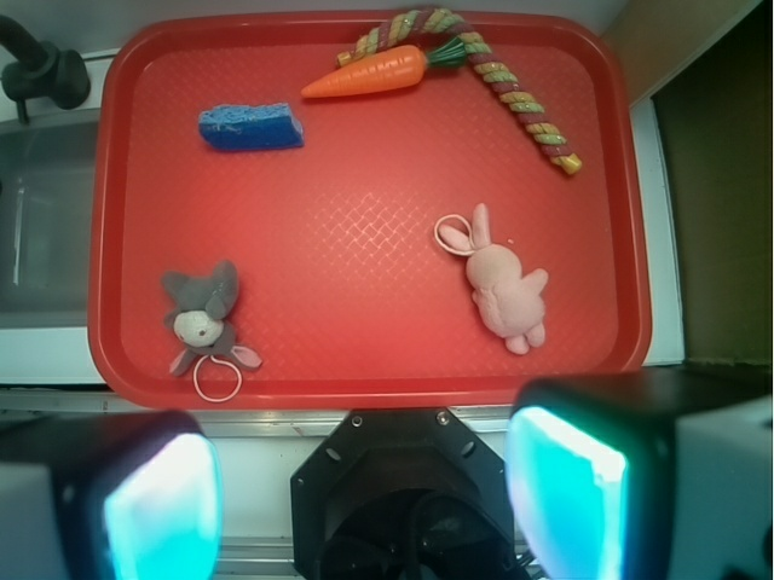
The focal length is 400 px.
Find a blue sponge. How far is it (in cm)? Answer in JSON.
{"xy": [252, 126], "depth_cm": 28.0}
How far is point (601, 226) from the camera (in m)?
0.305
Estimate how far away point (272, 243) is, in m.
0.297
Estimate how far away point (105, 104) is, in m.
0.293
